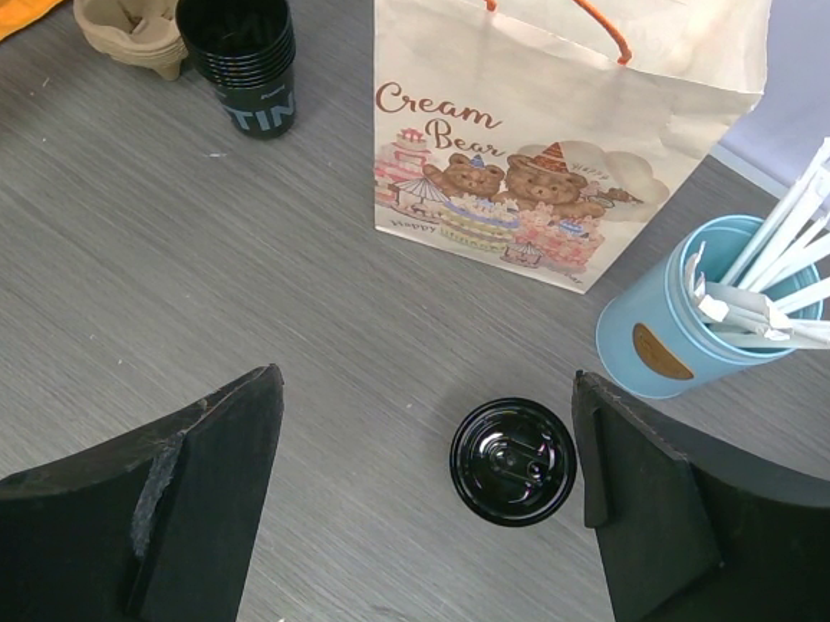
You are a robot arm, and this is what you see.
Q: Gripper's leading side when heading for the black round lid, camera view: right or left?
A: Right
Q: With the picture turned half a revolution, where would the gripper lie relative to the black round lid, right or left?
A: Right
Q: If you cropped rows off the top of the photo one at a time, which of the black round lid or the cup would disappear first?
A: The cup
